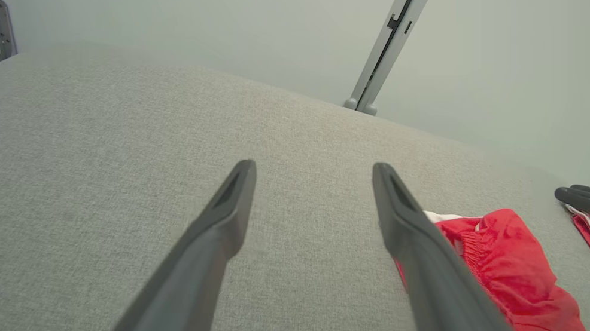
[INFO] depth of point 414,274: 73 mm
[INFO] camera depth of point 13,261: 194 mm
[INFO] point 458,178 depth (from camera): 433 mm
